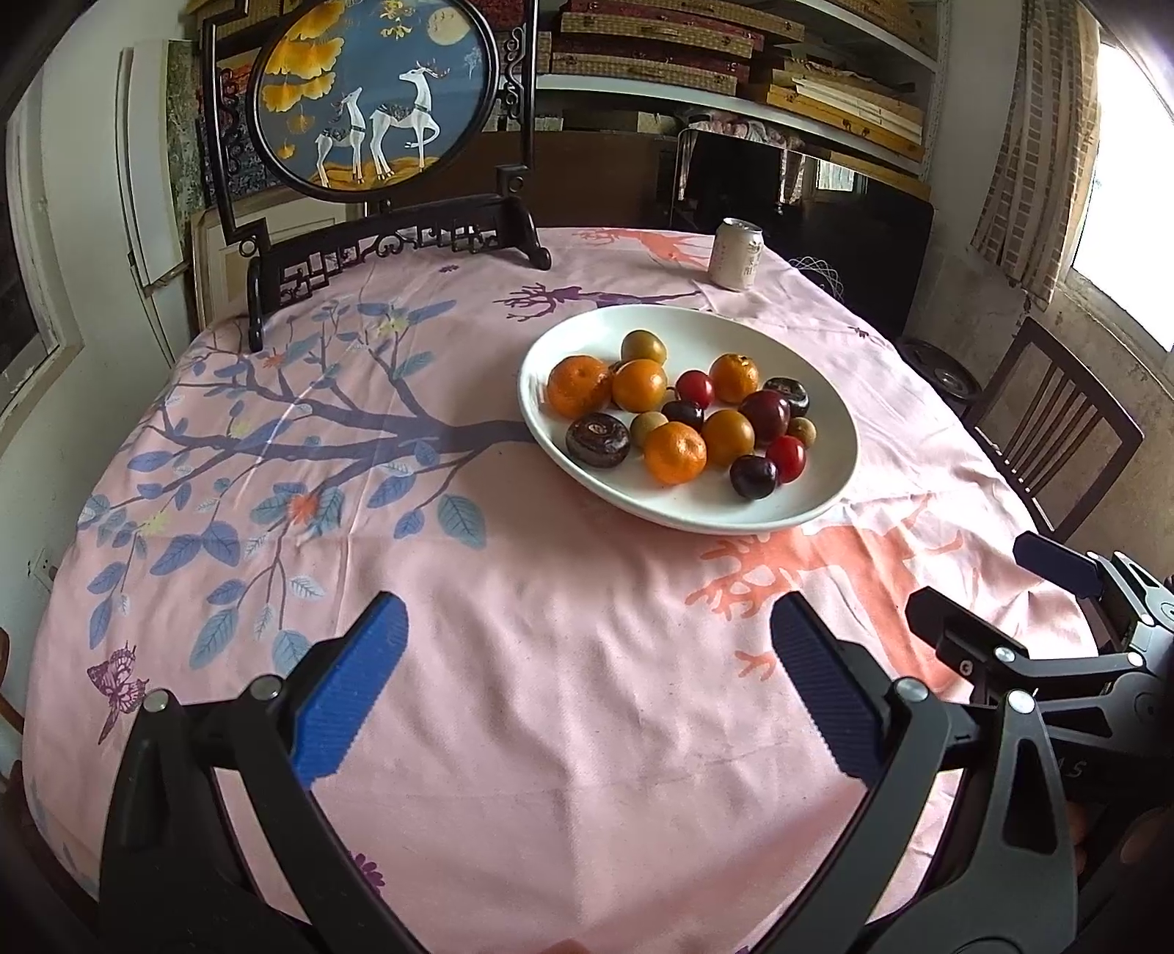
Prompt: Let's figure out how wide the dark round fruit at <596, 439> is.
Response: A grasp on the dark round fruit at <596, 439> requires a jaw opening of about 4.0 cm.

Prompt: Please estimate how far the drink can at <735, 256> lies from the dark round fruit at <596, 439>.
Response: Between the drink can at <735, 256> and the dark round fruit at <596, 439>, the distance is 39.0 cm.

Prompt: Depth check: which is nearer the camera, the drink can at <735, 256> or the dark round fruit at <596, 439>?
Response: Of the dark round fruit at <596, 439> and the drink can at <735, 256>, the one nearer the lens is the dark round fruit.

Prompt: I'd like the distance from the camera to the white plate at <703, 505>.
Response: The white plate at <703, 505> is at a depth of 27.3 cm.

